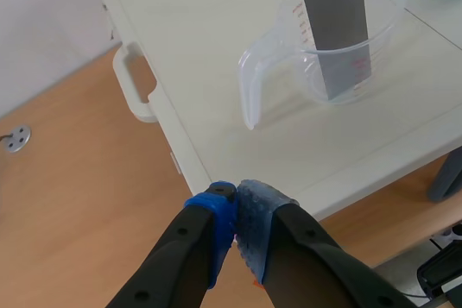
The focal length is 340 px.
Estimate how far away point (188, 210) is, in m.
0.105
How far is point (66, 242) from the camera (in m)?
0.617
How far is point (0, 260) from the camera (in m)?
0.646
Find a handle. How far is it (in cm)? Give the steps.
Position in the image: (268, 51)
Endpoints: (241, 105), (279, 33)
Span in pixels = √((279 - 241)² + (105 - 33)²) = 81 px
True span ≈ 6.8 cm
Depth = focal length · true span / span in pixels = 340 · 6.8 / 81 = 28.5 cm
